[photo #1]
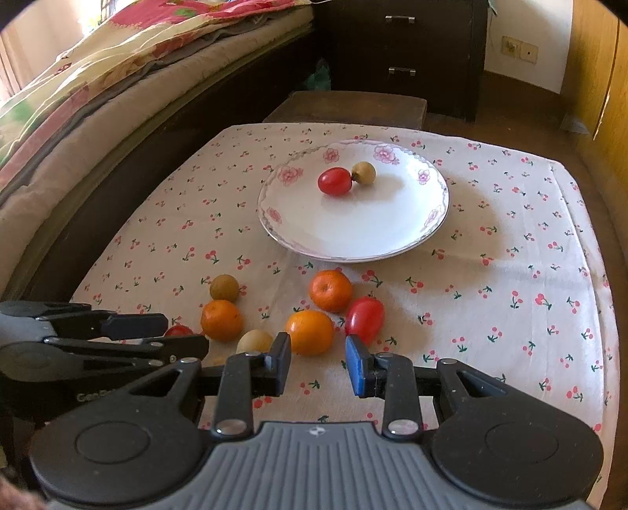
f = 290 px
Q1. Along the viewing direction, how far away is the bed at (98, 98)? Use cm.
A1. approx. 28.2 cm

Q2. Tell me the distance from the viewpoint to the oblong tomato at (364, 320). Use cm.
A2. approx. 20.3 cm

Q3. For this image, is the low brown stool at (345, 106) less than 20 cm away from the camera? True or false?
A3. false

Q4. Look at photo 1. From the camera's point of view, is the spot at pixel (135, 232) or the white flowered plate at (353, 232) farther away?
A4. the spot at pixel (135, 232)

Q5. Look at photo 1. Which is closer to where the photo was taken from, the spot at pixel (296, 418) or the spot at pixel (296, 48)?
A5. the spot at pixel (296, 418)

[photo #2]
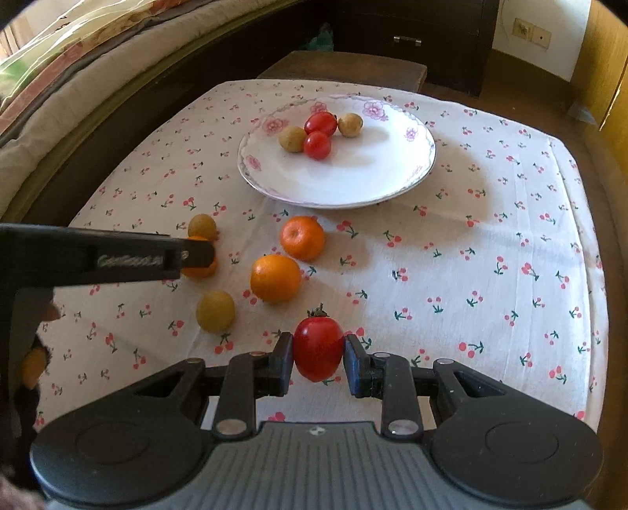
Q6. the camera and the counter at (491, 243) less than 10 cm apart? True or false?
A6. false

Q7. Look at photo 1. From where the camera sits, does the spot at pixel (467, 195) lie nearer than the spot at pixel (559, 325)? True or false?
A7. false

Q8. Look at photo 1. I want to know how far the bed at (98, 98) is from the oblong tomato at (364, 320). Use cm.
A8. approx. 46.5 cm

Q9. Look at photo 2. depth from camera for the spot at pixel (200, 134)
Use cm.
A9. approx. 33.5 cm

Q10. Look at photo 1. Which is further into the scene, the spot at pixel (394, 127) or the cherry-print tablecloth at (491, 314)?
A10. the spot at pixel (394, 127)

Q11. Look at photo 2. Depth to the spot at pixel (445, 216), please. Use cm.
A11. approx. 23.1 cm

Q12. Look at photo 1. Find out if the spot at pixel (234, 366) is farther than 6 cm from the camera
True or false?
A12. true

